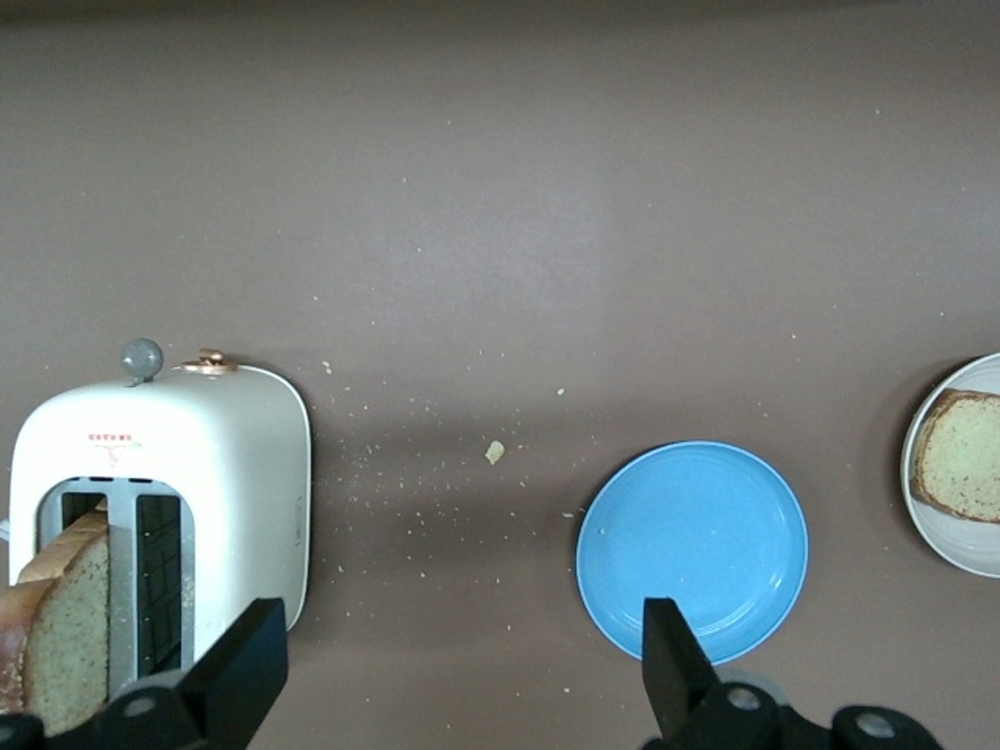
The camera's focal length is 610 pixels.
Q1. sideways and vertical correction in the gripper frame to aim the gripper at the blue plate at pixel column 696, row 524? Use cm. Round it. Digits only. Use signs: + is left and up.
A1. -17, -9

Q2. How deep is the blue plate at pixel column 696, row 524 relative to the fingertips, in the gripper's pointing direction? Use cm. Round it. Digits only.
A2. 35

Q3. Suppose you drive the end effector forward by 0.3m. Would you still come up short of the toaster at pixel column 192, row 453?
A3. No.

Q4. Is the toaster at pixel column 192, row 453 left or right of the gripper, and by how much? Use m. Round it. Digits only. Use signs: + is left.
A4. 0.17

